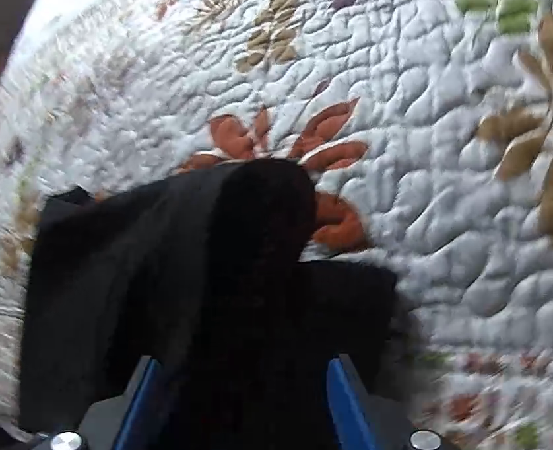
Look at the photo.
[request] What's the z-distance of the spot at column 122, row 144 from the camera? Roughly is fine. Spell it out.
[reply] thirty-seven centimetres
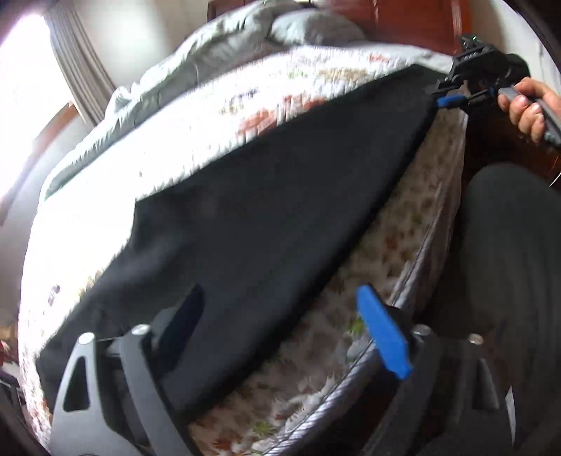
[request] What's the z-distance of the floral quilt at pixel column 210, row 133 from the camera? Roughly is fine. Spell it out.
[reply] thirty-two centimetres
